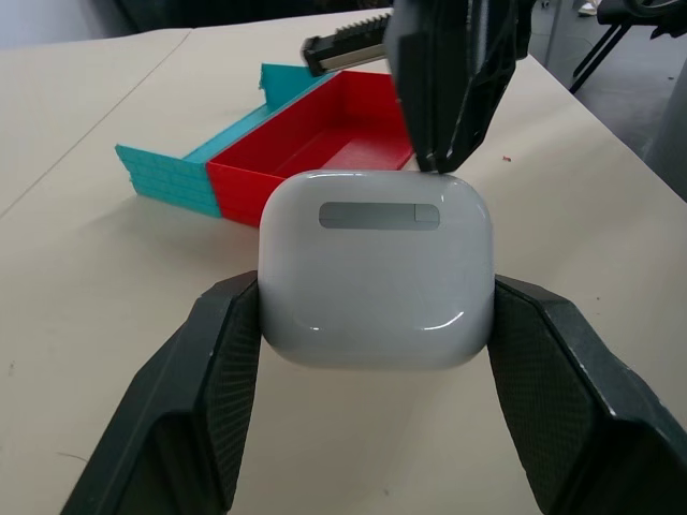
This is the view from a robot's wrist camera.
will need to grip the white case, how wide is it
No need to be exact.
2 inches.
